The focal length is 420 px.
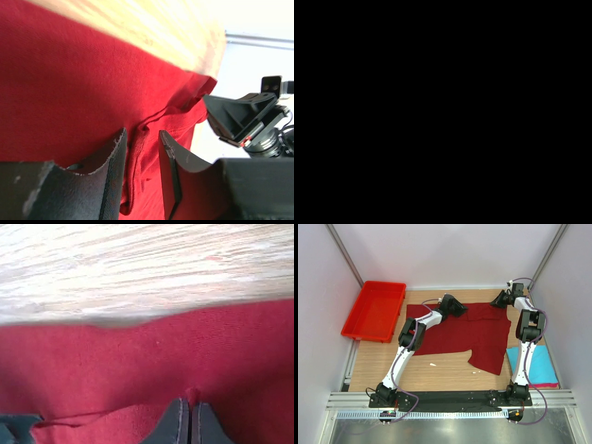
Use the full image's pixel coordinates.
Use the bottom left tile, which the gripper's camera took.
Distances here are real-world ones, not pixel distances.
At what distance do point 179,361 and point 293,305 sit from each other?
2.32 inches

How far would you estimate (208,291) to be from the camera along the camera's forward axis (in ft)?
0.539

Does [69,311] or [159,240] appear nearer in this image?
[159,240]

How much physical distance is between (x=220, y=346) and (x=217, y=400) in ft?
0.075

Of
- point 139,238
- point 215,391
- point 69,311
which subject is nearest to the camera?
point 215,391

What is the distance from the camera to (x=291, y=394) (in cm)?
13.7

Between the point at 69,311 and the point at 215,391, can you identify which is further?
the point at 69,311

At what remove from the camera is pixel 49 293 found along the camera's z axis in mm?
256

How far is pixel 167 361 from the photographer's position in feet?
0.595

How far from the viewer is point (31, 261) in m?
0.265

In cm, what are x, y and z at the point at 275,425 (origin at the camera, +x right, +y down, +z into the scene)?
(4.6, 3.3, 14.3)

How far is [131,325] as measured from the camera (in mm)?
204

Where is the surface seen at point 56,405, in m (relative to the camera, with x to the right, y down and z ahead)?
(-0.055, 0.045, 0.265)

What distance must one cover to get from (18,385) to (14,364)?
15 mm

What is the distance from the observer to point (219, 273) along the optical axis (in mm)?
159

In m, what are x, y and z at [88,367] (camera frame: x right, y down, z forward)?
(-0.031, 0.018, 0.229)

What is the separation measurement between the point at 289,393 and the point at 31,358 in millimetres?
189

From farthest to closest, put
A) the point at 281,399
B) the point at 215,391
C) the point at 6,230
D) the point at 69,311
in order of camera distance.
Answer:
the point at 6,230, the point at 69,311, the point at 215,391, the point at 281,399

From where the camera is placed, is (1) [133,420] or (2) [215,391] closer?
(2) [215,391]

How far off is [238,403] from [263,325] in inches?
1.31

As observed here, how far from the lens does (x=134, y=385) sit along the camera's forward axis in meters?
0.202

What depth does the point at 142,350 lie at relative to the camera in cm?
19.3

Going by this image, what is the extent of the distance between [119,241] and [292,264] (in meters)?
0.091
